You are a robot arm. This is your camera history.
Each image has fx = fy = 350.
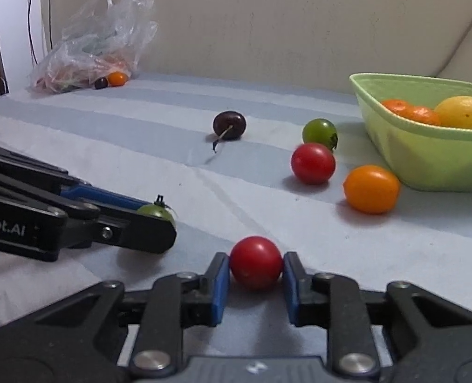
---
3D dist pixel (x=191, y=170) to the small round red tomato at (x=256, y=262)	140 mm
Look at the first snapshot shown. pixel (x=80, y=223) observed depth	123 mm
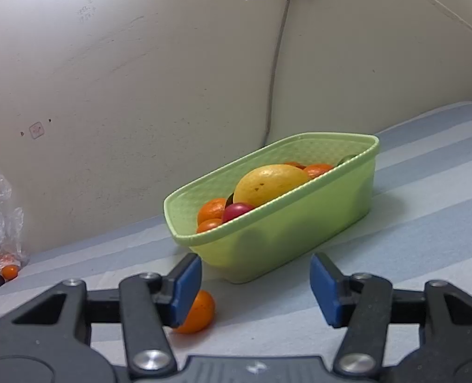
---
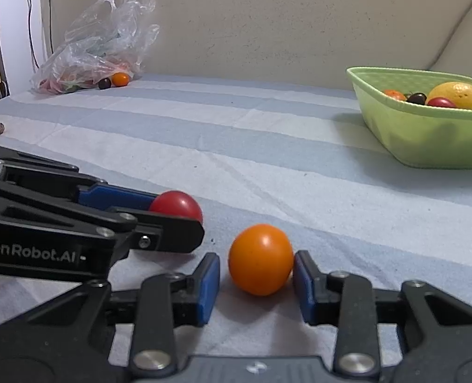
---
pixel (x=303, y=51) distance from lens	509 mm
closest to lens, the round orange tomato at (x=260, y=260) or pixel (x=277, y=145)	The round orange tomato at (x=260, y=260)
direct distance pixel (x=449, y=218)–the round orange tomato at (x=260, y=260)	132 mm
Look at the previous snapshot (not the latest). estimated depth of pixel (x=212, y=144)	495 mm
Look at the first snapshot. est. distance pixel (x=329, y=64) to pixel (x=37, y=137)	411 mm
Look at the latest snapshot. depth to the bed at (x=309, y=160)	265 mm
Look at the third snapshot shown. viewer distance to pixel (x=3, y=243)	88 mm
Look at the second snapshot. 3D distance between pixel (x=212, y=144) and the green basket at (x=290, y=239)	291 mm
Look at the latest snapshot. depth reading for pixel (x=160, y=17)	600 mm
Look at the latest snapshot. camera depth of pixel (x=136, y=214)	142 mm
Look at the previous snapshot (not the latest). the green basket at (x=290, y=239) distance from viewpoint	231 mm
